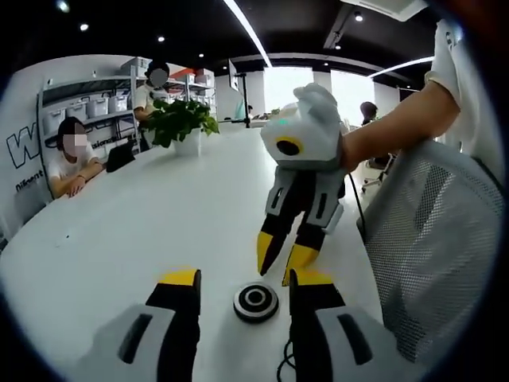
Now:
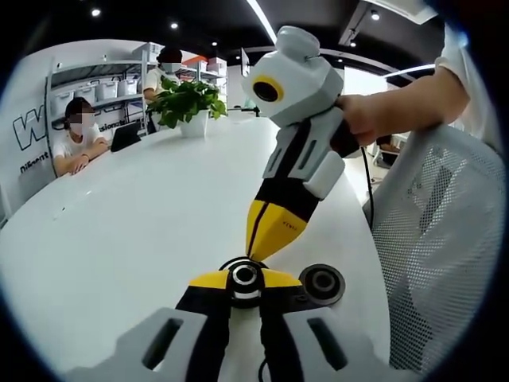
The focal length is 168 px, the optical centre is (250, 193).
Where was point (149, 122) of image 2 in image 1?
[142, 139]
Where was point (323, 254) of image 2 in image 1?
[322, 272]
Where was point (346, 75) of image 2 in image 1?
[332, 78]
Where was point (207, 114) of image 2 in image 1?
[199, 131]
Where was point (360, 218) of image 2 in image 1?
[355, 236]
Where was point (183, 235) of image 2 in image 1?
[195, 264]
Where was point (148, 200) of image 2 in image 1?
[154, 229]
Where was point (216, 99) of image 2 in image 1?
[208, 117]
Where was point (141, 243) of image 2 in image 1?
[156, 274]
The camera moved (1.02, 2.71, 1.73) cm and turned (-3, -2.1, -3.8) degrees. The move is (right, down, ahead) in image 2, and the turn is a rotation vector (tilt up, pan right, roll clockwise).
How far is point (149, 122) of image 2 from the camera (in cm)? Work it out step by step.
In image 1: (142, 139)
Lens distortion: too large to triangulate
Depth by eye ≈ 117.8 cm
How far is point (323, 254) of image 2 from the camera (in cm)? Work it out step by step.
In image 1: (322, 272)
Lens distortion: too large to triangulate
Depth by eye ≈ 15.9 cm
